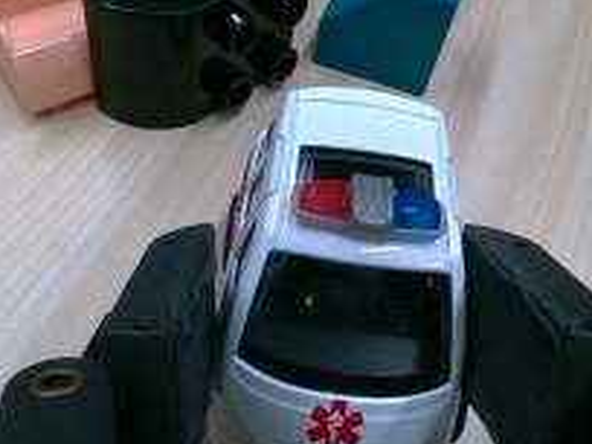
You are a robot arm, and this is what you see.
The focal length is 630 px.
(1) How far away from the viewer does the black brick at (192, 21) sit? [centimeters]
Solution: 13.2 cm
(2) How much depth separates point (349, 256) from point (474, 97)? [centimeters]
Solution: 9.0 cm
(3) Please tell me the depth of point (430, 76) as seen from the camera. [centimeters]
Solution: 16.7 cm
